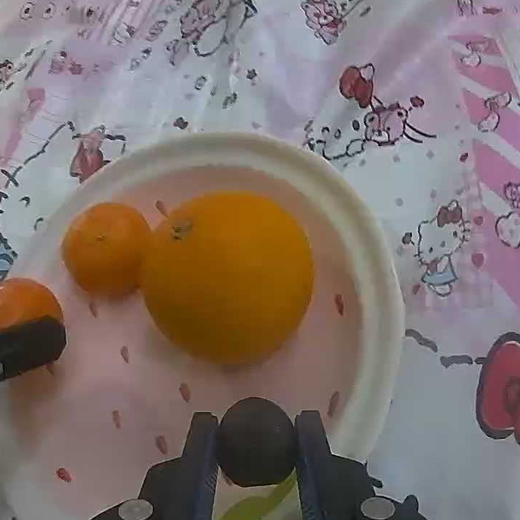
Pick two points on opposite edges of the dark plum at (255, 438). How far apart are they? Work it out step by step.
True span ≈ 2.3 cm
Edges: (253, 398), (259, 486)
Apparent span = √((259 - 253)² + (486 - 398)²) = 88 px
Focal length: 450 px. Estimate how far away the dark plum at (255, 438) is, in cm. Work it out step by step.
Distance = focal length · true span / apparent span = 450 · 2.3 / 88 = 11.8 cm
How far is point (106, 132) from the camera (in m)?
0.253
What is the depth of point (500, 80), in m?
0.161
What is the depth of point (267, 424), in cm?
11.1
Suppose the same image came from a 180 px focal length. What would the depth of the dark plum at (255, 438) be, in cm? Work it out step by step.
Distance = focal length · true span / apparent span = 180 · 2.3 / 88 = 4.7 cm
